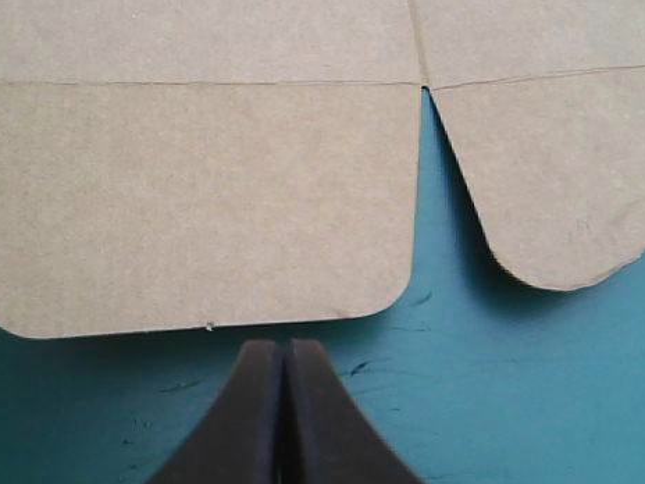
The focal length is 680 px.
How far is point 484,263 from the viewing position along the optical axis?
248 mm

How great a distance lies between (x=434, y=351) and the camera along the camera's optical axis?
23.8cm

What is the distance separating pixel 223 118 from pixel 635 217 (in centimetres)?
14.9

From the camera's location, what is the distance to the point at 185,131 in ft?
0.775

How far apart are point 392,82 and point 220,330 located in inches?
4.54

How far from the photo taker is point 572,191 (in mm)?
254

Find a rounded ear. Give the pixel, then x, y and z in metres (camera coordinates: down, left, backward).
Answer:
(581, 173), at (-0.025, -0.094, -0.257)

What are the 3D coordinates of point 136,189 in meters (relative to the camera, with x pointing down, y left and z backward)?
(-0.017, 0.061, -0.222)

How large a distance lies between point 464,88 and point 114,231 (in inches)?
5.64

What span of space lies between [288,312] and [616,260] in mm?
114

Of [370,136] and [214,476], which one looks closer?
[214,476]

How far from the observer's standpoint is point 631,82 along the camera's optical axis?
0.269 m

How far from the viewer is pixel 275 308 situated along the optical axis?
0.705 ft

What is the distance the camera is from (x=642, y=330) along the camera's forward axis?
0.796ft

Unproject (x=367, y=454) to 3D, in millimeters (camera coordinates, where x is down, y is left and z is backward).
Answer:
(25, -5, -85)

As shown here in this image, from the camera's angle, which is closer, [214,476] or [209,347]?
[214,476]

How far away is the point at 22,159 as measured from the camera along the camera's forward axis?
0.215 metres
